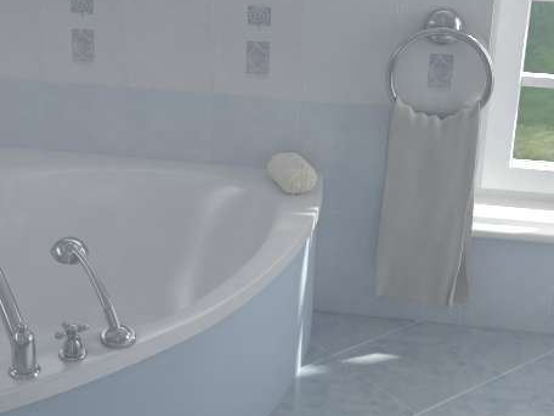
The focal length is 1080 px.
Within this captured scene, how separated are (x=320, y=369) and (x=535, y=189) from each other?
857mm

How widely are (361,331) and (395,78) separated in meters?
0.76

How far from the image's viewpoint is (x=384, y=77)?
2.97 metres

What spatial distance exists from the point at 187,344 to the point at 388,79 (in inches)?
38.6

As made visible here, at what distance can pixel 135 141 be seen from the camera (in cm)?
315

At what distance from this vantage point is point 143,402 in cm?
233

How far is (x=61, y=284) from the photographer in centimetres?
308

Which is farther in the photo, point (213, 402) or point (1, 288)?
point (213, 402)

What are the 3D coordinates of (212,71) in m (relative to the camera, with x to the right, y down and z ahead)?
(-0.18, -0.39, 3.03)

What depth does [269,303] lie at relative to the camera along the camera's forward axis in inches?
104

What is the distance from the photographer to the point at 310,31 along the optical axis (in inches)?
116

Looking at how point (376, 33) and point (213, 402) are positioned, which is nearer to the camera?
point (213, 402)

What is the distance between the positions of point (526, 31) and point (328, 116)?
619 millimetres

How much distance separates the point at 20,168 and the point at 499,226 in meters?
1.38

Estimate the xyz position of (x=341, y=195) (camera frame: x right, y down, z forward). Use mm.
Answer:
(188, -38, 3135)

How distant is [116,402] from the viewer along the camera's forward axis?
227 cm

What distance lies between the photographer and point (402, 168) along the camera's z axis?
300cm

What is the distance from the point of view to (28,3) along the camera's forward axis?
301cm

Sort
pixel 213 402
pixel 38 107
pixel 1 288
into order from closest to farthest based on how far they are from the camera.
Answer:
pixel 1 288
pixel 213 402
pixel 38 107

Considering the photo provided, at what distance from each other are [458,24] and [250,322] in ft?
3.22

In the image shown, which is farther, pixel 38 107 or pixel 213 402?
pixel 38 107

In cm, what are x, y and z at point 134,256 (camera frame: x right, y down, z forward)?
(-41, 14, 311)

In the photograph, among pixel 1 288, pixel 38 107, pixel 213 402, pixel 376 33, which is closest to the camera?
pixel 1 288
